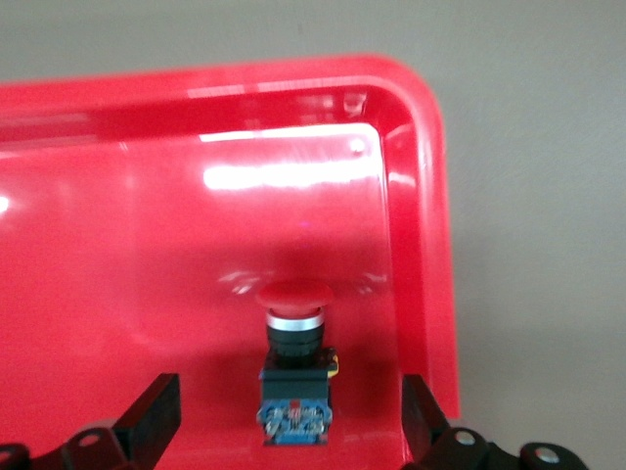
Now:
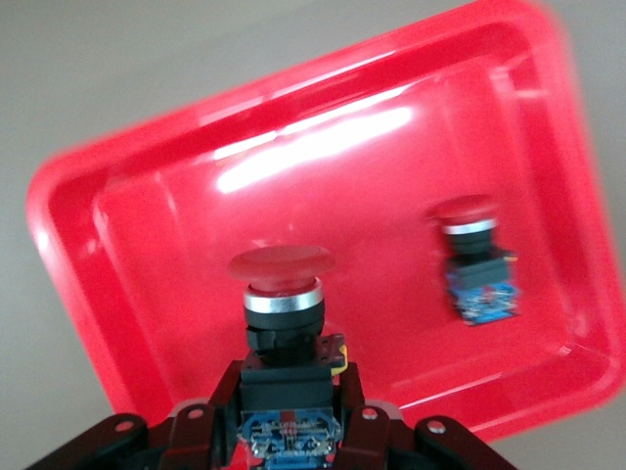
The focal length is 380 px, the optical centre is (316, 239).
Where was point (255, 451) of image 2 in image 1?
moved
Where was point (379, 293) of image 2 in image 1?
[185, 370]
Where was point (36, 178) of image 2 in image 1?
out of view
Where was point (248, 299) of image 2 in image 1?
moved
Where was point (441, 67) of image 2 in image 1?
[316, 123]
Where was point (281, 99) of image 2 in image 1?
[98, 110]
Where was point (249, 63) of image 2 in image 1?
[94, 59]
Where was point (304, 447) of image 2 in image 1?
moved
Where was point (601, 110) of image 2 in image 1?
[494, 222]
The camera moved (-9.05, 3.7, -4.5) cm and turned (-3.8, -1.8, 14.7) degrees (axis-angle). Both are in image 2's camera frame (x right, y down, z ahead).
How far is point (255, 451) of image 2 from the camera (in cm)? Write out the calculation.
In image 1: it moved, so can't triangulate
Depth by eye ≈ 13.1 cm
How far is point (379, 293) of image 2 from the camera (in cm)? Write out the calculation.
In image 1: (185, 370)
Lens distortion: small
Without the rotation = (185, 370) rotated by (3.8, 1.8, -14.7) degrees = (234, 368)
Disparity in x = 234 - 379 = -145 px
Pixels from centre = 234 - 316 = -82 px
Depth = (focal length * move right - pixels from centre * move ahead) / disparity = (380 * (-9.05) - (-82) * (-4.5)) / (-145) = (-3439 - 369) / (-145) = -3808 / (-145) = 26.3 cm
